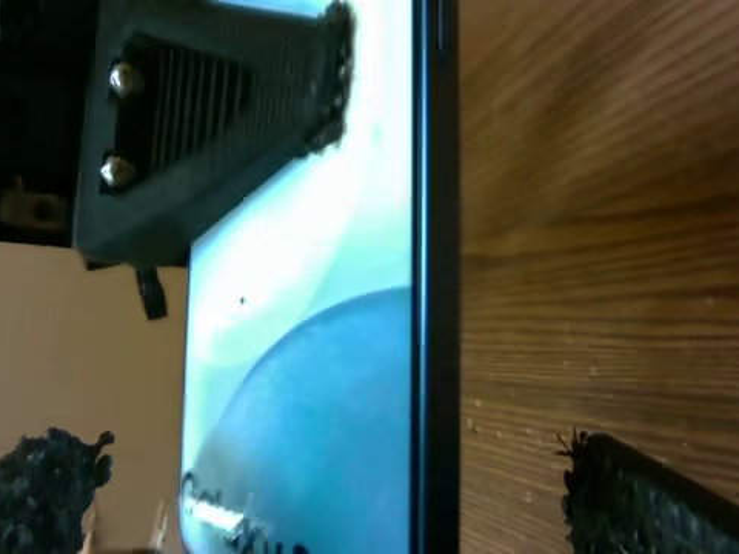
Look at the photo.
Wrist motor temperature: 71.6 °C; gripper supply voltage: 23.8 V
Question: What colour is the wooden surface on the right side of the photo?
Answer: Brown

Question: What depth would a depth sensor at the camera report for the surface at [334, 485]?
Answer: 2.8in.

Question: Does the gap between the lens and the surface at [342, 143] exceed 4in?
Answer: No.

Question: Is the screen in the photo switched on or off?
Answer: The screen is switched on and glowing.

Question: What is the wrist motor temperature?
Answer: The wrist motor temperature is 71.6 °C.

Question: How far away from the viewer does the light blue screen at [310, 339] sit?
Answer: 3.1in.

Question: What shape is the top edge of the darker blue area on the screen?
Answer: It is curved, like an arc.

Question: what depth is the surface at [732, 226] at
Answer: 6.6in.

